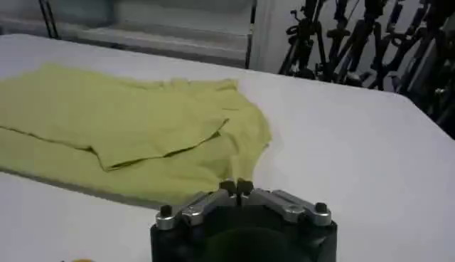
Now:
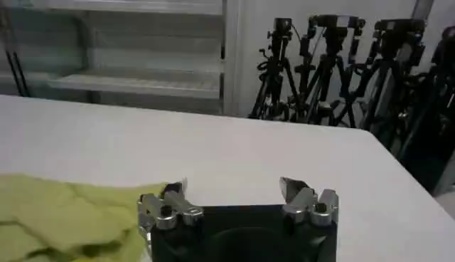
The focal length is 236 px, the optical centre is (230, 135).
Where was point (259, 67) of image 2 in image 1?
[289, 31]
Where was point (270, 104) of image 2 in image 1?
[296, 69]
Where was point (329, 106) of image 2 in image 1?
[358, 78]
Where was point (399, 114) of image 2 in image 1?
[436, 90]
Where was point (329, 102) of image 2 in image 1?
[359, 73]
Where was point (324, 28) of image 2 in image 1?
out of view
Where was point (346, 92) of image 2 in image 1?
[379, 64]
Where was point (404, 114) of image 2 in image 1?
[441, 89]
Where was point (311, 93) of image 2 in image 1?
[341, 62]
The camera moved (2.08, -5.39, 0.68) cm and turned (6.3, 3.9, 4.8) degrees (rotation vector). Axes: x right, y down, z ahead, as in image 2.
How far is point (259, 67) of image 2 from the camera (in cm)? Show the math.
Match in image 1: (289, 31)
Lens distortion: small
Without the rotation = (289, 31) rotated by (-6.3, -3.9, -4.8) degrees = (263, 58)
Parallax in y = 58 − 67 = -9 px, too small to triangulate
Depth ≈ 128.9 cm
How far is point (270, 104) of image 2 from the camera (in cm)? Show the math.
Match in image 1: (296, 69)
Lens distortion: small
Without the rotation = (296, 69) rotated by (-6.3, -3.9, -4.8) degrees = (273, 93)
Parallax in y = 93 − 104 = -11 px
Pixels from centre = 93 − 135 = -42 px
Depth = (focal length × move down − pixels from centre × move ahead) ÷ parallax = (236 × (-5.39) − (-42) × 0.68) ÷ (-11) = (-1272.04 − (-28.56)) ÷ (-11) = -1243.48 ÷ (-11) = 113.0 cm
